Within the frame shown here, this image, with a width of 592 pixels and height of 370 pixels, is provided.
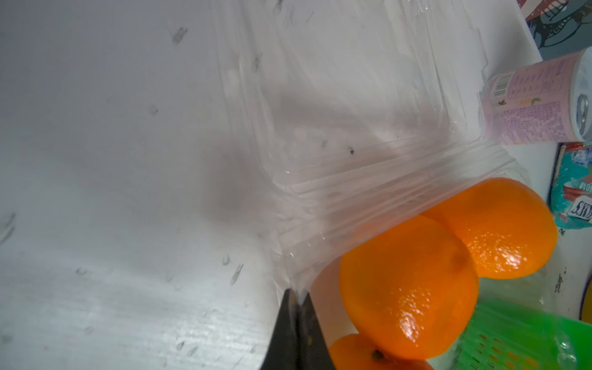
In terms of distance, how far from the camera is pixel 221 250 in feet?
0.394

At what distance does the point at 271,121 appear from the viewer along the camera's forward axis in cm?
12.7

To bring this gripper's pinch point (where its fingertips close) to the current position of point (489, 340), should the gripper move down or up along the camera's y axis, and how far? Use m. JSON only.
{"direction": "down", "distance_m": 0.098}

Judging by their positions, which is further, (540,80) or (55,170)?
(540,80)

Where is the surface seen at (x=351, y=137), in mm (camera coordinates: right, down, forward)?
(42, -30, 153)

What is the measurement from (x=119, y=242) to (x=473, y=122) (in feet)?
1.011

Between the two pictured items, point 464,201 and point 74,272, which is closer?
point 74,272

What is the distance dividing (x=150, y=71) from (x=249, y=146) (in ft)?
0.189

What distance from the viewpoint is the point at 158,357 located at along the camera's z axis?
0.362 ft

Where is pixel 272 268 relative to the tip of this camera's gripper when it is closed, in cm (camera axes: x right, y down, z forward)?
(-1.5, 0.2, 3.9)

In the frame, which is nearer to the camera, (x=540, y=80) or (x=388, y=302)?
(x=388, y=302)

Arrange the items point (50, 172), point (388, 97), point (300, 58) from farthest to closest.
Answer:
point (388, 97) → point (300, 58) → point (50, 172)

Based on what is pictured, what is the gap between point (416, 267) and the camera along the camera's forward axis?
0.101m

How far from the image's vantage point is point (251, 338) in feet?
0.432

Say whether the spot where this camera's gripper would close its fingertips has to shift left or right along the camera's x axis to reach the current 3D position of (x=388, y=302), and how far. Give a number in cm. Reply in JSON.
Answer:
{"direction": "right", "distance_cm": 4.5}

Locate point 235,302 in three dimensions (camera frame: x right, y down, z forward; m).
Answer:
(-0.036, 0.069, 0.126)

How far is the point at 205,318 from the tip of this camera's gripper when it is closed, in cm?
6.1

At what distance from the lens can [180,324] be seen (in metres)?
0.114

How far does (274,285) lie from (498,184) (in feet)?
0.514

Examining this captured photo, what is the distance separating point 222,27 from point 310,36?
55 millimetres

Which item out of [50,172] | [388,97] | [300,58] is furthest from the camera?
[388,97]

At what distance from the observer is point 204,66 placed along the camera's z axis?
11.0cm

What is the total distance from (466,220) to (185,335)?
176mm

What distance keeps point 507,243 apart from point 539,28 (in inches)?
13.77

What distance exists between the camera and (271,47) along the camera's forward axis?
0.407 ft

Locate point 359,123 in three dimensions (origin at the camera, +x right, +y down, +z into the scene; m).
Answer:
(0.049, -0.040, 0.155)

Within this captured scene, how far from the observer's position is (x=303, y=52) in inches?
5.23
